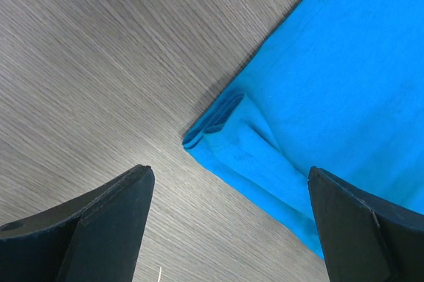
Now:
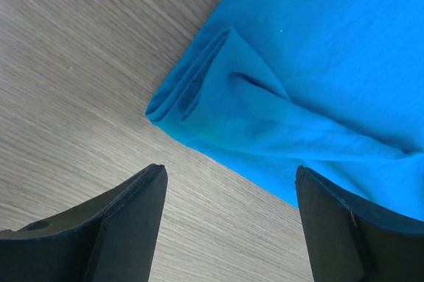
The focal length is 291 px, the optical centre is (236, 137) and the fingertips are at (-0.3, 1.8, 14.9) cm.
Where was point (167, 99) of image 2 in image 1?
[198, 134]
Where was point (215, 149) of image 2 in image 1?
[224, 170]
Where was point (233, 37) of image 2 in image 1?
[245, 98]
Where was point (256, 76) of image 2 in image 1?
[255, 124]
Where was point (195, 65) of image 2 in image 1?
[217, 114]
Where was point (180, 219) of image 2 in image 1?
[193, 226]
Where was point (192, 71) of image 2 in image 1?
[214, 118]
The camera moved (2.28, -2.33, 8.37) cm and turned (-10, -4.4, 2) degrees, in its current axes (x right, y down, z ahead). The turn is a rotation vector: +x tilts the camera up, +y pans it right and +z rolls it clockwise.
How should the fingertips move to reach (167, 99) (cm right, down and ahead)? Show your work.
Match in image 1: (198, 134)
Lens distortion: small
With the camera's turn undone = (198, 134) rotated by (10, 4.4, -2) degrees = (219, 84)
Parallax in x = 219 − 167 = 52 px
Pixels from centre = 219 − 236 = -17 px
Depth = (focal length × move right − pixels from centre × move ahead) / parallax = (291 × 2.28 − (-17) × 8.37) / 52 = (663.48 − (-142.29)) / 52 = 805.77 / 52 = 15.5 cm
Right of the camera = (x − centre x) × depth / focal length = (167 − 236) × 15.5 / 291 = -3.7 cm
Down from the camera = (y − centre y) × depth / focal length = (99 − 137) × 15.5 / 291 = -2.0 cm
Offset = (right, down, depth) − fingertips = (-3.7, -2.0, 15.5) − (-0.3, 1.8, 14.9) = (-3.4, -3.8, 0.6) cm
Is that point where the fingertips would close? no
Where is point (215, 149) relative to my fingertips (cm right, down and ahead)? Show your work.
Match in image 1: (224, 170)
Lens distortion: small
With the camera's turn undone = (224, 170) rotated by (10, 4.4, -2) degrees = (247, 119)
Parallax in x = 247 − 215 = 32 px
Pixels from centre = 247 − 236 = 11 px
Depth = (focal length × move right − pixels from centre × move ahead) / parallax = (291 × 2.28 − 11 × 8.37) / 32 = (663.48 − 92.07) / 32 = 571.41 / 32 = 17.9 cm
Right of the camera = (x − centre x) × depth / focal length = (215 − 236) × 17.9 / 291 = -1.3 cm
Down from the camera = (y − centre y) × depth / focal length = (149 − 137) × 17.9 / 291 = 0.7 cm
Offset = (right, down, depth) − fingertips = (-1.3, 0.7, 17.9) − (-0.3, 1.8, 14.9) = (-1.0, -1.1, 3.0) cm
Is that point where the fingertips would close? no
